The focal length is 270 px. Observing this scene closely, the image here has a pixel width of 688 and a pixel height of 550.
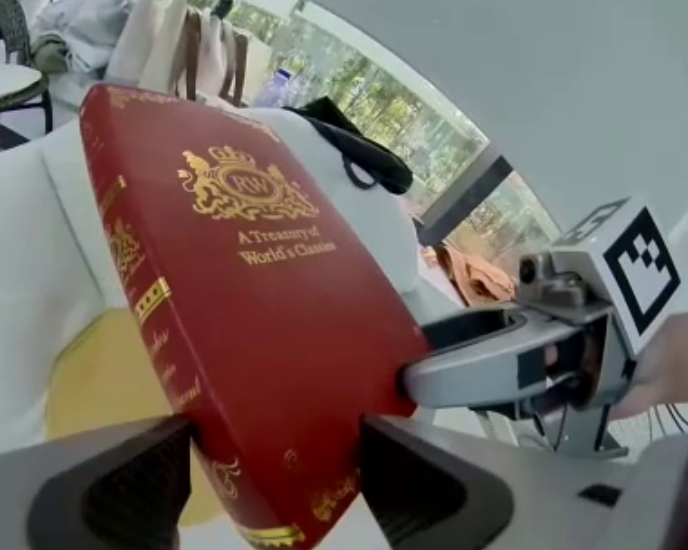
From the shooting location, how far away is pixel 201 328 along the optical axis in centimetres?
8.0

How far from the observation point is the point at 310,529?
67mm

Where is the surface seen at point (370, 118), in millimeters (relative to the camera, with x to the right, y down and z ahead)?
(120, -599, 996)

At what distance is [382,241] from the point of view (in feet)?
1.640

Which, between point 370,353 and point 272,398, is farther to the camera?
point 370,353

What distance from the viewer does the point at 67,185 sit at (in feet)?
0.796

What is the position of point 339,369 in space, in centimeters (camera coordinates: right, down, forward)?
(-0.1, 3.9, 11.0)

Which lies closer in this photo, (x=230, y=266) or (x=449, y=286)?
(x=230, y=266)

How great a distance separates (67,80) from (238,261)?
0.823 m

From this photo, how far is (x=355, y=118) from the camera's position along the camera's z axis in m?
0.999

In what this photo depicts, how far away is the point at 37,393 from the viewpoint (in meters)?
0.182

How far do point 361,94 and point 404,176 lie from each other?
634mm

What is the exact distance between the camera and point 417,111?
0.973m

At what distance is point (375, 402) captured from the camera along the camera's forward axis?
0.378ft

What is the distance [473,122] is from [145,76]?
85.1 cm

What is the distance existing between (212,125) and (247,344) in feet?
0.424

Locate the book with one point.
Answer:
[259, 319]

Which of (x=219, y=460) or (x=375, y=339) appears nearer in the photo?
(x=219, y=460)
